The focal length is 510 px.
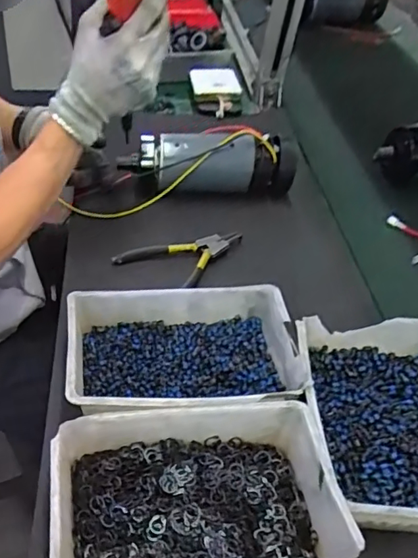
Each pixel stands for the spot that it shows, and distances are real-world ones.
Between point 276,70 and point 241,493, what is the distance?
2.746 feet

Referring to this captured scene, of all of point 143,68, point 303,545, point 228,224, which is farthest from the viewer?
point 228,224

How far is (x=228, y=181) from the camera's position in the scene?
2.486ft

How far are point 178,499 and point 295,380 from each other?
0.150m

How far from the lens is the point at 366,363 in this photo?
1.724ft

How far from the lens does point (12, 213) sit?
569 millimetres

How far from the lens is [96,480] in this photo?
1.202 ft

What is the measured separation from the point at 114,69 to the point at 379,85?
0.994m

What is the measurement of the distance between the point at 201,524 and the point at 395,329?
0.895ft

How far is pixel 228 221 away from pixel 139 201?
12.7 centimetres

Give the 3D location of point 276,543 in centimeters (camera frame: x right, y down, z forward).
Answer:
(5.2, 19.2, 35.6)

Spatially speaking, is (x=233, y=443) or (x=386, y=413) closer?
(x=233, y=443)

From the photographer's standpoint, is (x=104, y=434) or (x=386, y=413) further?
(x=386, y=413)

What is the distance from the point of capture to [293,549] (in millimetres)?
357

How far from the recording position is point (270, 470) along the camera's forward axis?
0.403m

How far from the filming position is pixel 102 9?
1.797 ft

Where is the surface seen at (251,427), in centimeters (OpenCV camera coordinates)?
(3.6, 12.3, 41.9)

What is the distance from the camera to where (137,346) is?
1.639 ft

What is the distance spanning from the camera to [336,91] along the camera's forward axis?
1384 millimetres

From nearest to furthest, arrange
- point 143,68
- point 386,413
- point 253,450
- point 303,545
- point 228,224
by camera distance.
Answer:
point 303,545 → point 253,450 → point 386,413 → point 143,68 → point 228,224

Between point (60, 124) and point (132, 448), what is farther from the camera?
point (60, 124)

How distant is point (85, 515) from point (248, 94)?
34.36 inches

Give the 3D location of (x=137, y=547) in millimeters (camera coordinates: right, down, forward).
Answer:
(-48, 196, 340)
